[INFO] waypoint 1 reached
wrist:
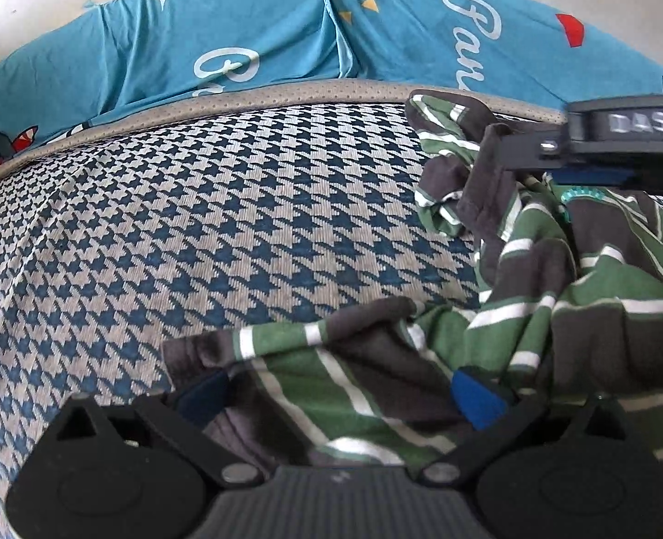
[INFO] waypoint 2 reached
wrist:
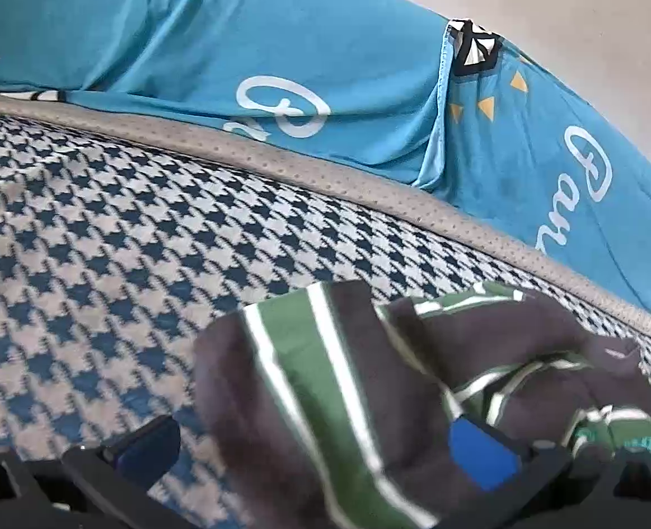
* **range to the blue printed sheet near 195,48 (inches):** 12
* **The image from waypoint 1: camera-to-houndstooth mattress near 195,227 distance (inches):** 9
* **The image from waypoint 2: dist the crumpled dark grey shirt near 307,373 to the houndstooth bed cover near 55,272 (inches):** 6
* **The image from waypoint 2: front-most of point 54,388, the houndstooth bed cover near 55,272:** point 54,388
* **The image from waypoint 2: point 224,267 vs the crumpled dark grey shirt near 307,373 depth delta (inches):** 2
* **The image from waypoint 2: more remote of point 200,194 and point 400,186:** point 400,186
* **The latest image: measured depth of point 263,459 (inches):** 6
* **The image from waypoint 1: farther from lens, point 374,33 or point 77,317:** point 374,33
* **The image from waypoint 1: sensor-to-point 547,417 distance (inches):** 3
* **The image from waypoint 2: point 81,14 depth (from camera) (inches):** 11
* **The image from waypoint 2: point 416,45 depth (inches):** 12
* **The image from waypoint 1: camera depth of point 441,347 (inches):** 6
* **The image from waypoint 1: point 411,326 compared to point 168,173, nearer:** point 411,326
